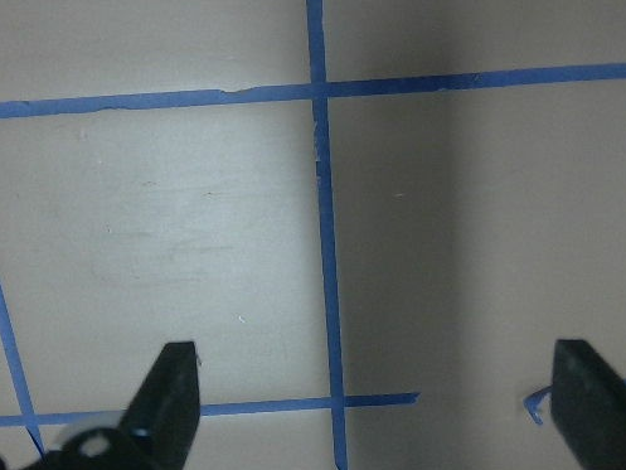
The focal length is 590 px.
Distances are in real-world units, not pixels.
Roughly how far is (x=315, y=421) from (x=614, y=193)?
10.96 inches

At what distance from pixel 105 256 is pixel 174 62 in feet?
0.48

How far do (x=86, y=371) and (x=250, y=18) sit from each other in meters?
0.29

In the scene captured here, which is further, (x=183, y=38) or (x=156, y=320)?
(x=156, y=320)

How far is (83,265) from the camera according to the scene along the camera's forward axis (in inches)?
16.68

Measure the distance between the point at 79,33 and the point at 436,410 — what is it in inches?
14.56

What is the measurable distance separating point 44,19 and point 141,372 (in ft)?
0.84

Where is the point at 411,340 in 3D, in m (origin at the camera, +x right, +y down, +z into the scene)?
(0.073, 0.079, 0.442)

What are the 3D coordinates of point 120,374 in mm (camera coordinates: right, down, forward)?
(-146, 106, 456)

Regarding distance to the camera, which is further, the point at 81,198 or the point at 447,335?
the point at 447,335

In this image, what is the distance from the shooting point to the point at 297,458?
1.583 ft

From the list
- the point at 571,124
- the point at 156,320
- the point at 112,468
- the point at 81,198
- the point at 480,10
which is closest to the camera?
the point at 112,468

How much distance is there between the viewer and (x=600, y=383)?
11.9 centimetres

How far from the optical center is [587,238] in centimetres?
40.9

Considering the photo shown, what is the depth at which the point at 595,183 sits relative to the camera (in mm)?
395

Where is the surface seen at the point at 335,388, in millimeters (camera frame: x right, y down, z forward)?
(18, 118, 458)

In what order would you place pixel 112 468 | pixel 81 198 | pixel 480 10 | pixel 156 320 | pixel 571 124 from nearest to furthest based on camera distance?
pixel 112 468
pixel 480 10
pixel 571 124
pixel 81 198
pixel 156 320

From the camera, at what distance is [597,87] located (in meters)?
0.37

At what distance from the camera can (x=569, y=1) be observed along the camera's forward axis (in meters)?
0.35

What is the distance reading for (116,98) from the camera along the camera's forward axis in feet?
1.25

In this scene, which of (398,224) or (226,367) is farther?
(226,367)

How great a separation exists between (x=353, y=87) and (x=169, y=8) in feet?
0.41

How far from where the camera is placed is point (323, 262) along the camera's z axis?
1.379 ft
